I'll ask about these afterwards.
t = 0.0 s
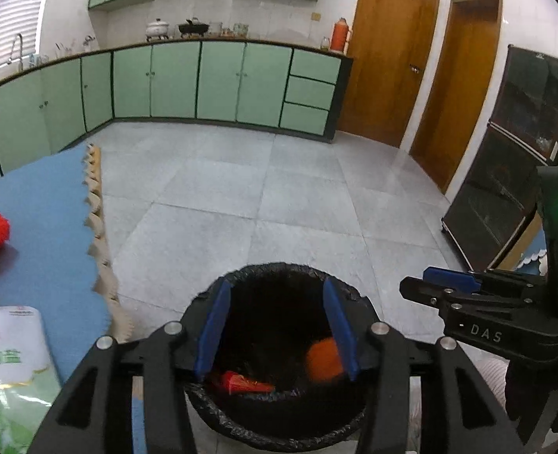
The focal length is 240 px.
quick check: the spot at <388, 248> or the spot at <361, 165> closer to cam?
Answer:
spot at <388, 248>
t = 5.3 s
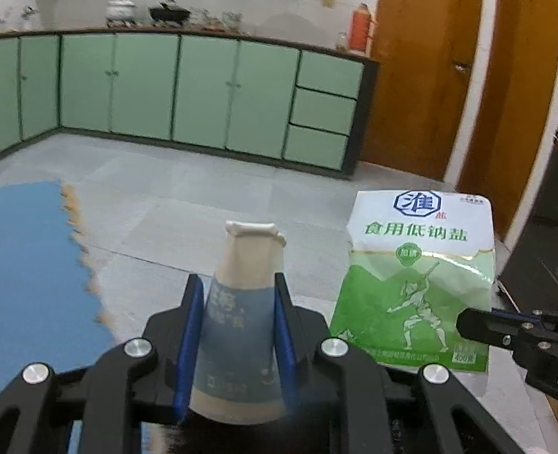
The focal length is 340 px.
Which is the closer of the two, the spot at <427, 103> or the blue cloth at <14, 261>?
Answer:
blue cloth at <14, 261>
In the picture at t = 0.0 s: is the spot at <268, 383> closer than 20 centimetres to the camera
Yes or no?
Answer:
No.
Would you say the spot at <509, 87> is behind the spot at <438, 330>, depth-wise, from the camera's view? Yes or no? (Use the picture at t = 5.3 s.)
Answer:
Yes.
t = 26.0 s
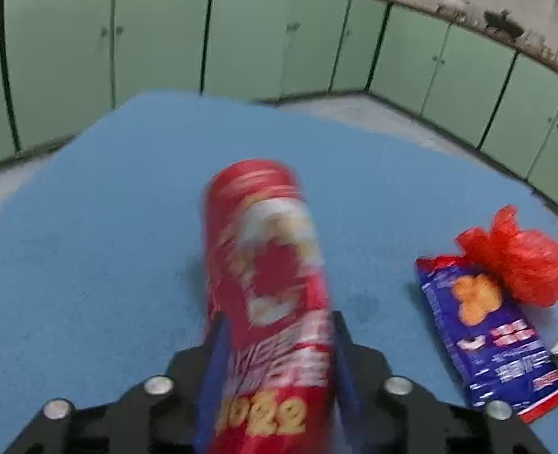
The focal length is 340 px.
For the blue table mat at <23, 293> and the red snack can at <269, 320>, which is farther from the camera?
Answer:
blue table mat
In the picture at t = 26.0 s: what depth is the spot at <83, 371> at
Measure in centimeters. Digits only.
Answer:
14
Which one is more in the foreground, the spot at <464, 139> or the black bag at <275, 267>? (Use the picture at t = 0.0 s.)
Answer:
black bag at <275, 267>
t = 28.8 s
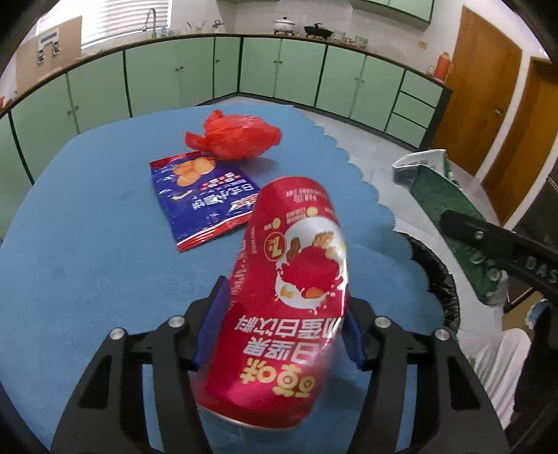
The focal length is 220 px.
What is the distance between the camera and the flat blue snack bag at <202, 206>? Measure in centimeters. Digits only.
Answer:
17
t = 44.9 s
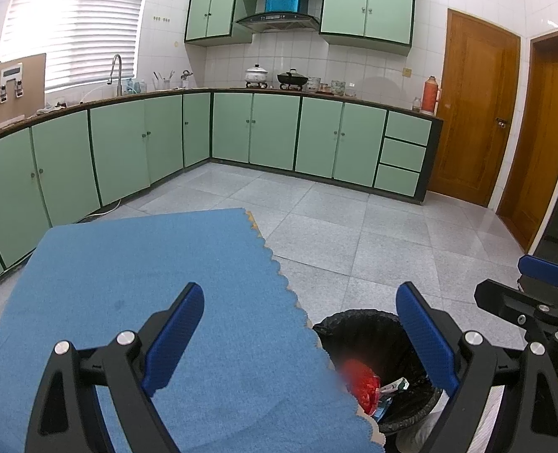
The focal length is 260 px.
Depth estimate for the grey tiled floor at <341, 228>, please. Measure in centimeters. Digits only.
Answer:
159
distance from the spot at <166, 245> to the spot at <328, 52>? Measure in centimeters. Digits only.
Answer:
253
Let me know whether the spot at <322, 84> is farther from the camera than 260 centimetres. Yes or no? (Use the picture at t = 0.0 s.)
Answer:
No.
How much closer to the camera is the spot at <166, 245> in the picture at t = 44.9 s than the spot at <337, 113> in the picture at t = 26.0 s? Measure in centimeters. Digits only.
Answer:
149
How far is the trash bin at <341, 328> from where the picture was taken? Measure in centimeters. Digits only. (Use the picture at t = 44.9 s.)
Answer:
60
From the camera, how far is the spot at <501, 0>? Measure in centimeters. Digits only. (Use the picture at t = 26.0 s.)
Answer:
167
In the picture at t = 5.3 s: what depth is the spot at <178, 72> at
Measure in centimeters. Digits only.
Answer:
183
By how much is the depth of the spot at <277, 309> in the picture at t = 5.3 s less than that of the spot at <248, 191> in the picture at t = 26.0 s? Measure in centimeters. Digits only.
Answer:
4
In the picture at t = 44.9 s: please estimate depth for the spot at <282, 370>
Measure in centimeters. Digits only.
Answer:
27
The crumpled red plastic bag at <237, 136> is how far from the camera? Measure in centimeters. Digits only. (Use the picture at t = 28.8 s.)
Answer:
20
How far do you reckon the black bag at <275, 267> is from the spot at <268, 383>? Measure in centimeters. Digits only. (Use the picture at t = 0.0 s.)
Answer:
28
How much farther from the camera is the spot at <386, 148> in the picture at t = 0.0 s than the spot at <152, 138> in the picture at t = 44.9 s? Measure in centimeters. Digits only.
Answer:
48
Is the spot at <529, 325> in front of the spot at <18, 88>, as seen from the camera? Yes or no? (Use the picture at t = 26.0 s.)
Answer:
Yes.
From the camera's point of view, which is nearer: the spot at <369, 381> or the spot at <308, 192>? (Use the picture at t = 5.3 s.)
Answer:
spot at <369, 381>
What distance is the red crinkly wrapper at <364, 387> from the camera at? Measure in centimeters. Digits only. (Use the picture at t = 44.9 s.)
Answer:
53
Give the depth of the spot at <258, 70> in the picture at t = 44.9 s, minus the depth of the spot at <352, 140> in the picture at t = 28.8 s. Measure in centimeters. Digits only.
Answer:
62
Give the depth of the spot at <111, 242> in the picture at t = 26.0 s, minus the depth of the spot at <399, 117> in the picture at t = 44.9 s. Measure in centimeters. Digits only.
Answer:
-153
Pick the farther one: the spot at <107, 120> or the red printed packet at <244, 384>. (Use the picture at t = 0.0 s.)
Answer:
spot at <107, 120>
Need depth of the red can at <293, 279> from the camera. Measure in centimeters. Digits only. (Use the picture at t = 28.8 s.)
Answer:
11
